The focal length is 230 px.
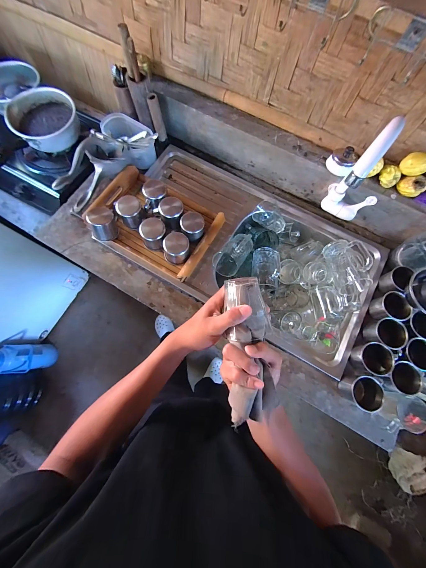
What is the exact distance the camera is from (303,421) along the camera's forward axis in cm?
129.1

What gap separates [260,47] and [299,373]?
2.571 ft

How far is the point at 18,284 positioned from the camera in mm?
1080

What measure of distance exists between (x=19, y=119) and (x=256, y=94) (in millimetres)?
725

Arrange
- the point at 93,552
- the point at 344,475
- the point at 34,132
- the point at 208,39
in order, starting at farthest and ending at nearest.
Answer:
the point at 344,475, the point at 34,132, the point at 208,39, the point at 93,552

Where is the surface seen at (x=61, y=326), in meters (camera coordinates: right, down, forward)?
(-0.969, 0.275, 1.438)

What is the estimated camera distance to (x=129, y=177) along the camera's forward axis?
2.156 ft

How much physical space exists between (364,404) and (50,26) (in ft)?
4.64

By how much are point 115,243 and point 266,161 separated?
0.49m

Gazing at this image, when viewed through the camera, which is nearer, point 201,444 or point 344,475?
point 201,444

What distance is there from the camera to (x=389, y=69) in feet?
1.49

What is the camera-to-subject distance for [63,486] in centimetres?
25.8

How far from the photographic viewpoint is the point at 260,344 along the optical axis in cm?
32.1

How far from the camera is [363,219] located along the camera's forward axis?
25.85 inches

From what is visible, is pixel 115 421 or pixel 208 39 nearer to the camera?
pixel 115 421

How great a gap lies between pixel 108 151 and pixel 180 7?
37.3cm

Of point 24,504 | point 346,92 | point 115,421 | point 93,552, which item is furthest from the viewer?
point 346,92

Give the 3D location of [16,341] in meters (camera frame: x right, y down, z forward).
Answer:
(-1.055, 0.309, 1.208)

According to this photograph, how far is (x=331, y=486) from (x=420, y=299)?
131.5cm

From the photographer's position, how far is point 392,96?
0.48m

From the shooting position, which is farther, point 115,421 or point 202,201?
point 202,201

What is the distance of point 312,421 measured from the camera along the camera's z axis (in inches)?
51.31

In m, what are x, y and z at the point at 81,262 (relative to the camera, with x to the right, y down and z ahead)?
(-0.369, -0.062, 0.634)
